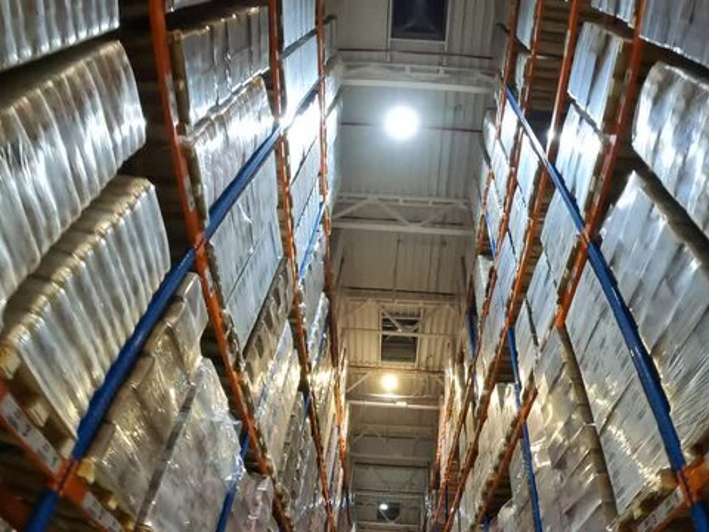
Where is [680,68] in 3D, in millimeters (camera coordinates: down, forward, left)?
(-1306, 4043, -2153)

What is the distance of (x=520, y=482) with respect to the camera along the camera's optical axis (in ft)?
23.5

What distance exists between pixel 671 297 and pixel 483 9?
30.4 ft

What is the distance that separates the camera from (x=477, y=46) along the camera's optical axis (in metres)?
11.8

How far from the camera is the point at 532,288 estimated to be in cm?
716

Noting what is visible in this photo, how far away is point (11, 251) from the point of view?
9.18 feet

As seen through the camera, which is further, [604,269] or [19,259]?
[604,269]

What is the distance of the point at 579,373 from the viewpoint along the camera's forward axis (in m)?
5.45

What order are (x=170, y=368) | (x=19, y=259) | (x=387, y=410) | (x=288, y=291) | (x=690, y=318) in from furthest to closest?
(x=387, y=410) → (x=288, y=291) → (x=170, y=368) → (x=690, y=318) → (x=19, y=259)

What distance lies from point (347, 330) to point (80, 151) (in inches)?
555

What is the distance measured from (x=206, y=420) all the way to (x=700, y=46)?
441 centimetres

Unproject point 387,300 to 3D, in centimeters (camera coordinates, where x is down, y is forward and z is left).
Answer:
(85, 1545, -82)

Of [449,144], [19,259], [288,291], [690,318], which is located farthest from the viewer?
[449,144]

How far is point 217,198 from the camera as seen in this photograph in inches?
211

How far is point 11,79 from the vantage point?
10.4 ft

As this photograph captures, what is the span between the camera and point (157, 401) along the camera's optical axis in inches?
171

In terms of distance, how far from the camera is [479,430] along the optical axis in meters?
10.1

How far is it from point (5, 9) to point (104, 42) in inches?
54.2

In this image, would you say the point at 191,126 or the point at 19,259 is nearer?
the point at 19,259

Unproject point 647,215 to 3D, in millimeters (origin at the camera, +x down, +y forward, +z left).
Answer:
(-341, 4101, -1959)

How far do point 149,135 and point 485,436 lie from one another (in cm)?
695

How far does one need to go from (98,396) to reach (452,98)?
10.2 metres

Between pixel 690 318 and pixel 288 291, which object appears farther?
pixel 288 291
